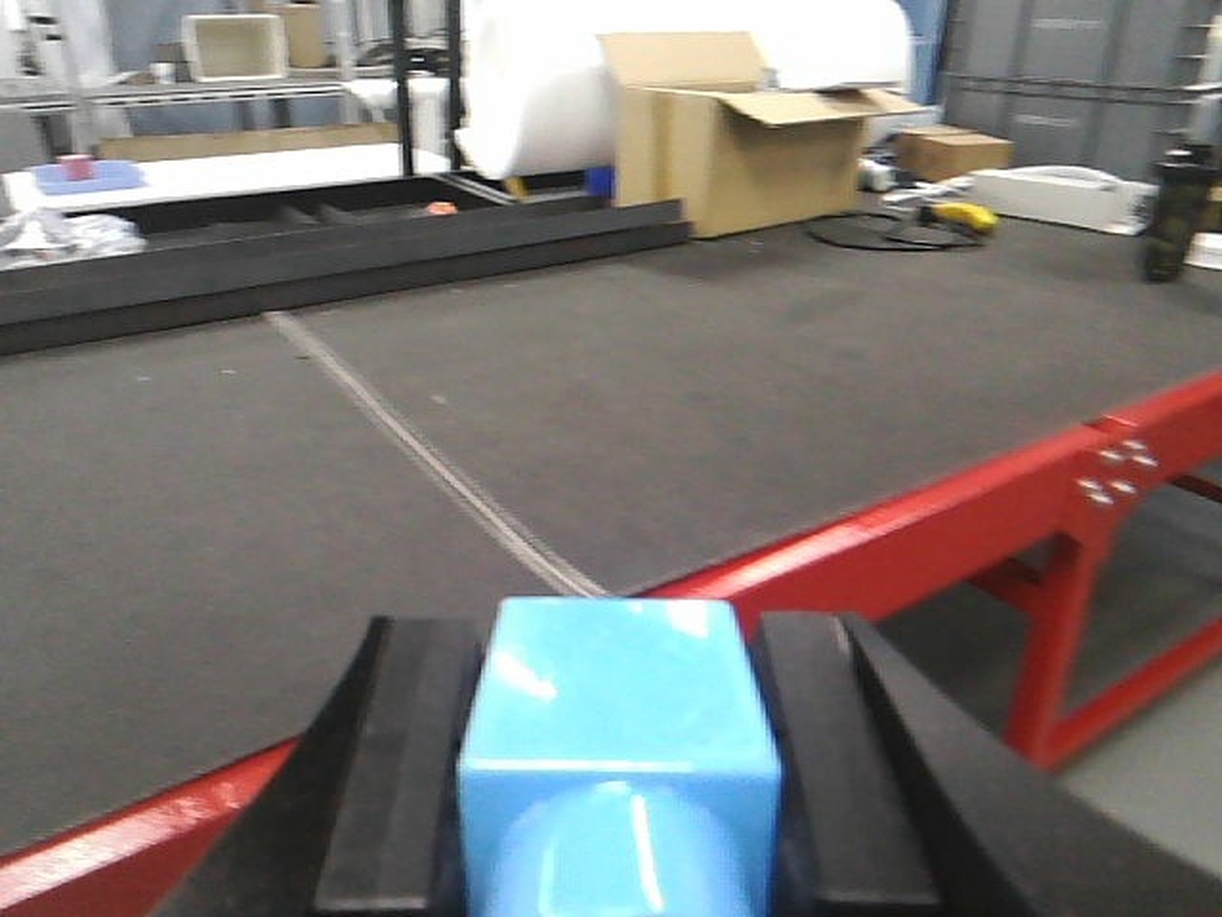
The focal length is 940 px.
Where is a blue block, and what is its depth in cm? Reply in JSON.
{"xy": [621, 765], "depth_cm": 8.7}
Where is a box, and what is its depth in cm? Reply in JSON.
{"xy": [749, 157], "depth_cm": 160.9}
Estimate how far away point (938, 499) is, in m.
0.837
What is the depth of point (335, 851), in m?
0.078
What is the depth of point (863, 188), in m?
2.019
